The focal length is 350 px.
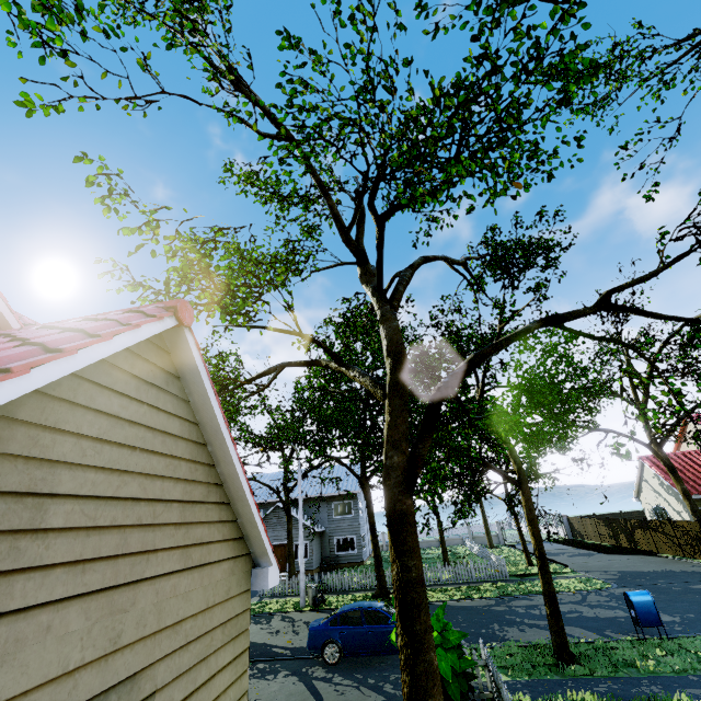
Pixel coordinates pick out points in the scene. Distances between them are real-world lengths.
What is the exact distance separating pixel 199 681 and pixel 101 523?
257 centimetres

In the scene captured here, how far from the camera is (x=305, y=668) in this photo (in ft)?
36.6

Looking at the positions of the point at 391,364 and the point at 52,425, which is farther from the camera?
the point at 391,364

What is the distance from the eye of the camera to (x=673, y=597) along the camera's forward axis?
585 inches

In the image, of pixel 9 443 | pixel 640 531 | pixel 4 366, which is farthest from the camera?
pixel 640 531

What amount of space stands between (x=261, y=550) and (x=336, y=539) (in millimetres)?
30339

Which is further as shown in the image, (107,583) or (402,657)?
(402,657)

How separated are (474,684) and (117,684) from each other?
9703 mm

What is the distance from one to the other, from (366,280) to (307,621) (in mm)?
17402

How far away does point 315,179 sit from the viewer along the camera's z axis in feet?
25.0

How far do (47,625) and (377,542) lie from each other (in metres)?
20.6

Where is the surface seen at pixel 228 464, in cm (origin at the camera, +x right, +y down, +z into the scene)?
(-181, 170, 521)

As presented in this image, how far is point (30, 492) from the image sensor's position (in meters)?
2.65

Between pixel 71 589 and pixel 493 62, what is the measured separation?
673cm

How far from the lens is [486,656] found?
7.88 meters

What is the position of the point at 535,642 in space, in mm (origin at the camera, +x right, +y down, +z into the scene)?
(6002, 9493, 11398)

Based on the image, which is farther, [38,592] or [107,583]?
[107,583]

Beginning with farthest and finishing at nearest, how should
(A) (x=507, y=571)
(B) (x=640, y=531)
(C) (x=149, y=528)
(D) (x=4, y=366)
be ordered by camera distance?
1. (B) (x=640, y=531)
2. (A) (x=507, y=571)
3. (C) (x=149, y=528)
4. (D) (x=4, y=366)

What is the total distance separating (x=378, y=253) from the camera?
6.39 metres

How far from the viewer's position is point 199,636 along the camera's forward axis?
4.27 metres

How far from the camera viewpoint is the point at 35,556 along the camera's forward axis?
261 cm

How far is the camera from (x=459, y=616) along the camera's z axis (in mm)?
15219

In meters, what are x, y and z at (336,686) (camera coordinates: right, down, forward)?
(-0.38, 9.22, 9.62)
